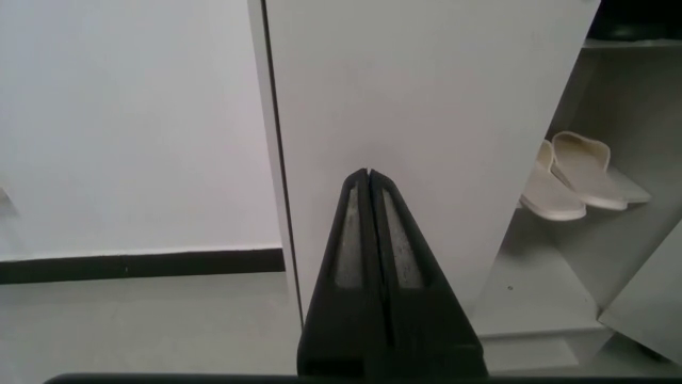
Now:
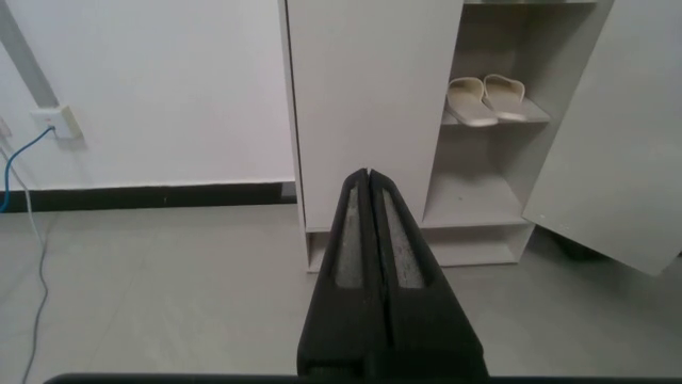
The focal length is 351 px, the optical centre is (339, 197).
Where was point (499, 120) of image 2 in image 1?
[587, 208]
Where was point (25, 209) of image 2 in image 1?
out of view
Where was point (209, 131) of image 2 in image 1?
[177, 192]
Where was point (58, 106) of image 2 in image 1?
out of view
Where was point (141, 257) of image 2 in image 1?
[89, 357]
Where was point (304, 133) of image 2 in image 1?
[299, 246]
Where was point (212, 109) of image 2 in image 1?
[179, 166]
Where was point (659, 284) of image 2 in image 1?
out of view
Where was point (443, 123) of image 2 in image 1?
hidden
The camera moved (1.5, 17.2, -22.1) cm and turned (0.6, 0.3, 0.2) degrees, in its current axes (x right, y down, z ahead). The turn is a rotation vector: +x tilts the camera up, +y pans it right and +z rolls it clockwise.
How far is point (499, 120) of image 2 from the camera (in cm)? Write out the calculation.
Same point in image 1: (587, 208)
Lens distortion: small
Without the rotation = (587, 208) rotated by (-0.6, -0.3, -0.2) degrees = (584, 211)
Parallax in y = 211 - 120 = 91 px
Pixels from centre = 211 - 197 = 14 px
Depth = (focal length · move down - pixels from centre · move ahead) / parallax = (351 · 17.2 - 14 · (-22.1)) / 91 = (6037.2 - (-309.4)) / 91 = 6346.6 / 91 = 69.7 cm
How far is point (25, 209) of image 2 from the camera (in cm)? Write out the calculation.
Same point in image 1: out of view, so can't triangulate
Estimated depth ≈ 102.1 cm
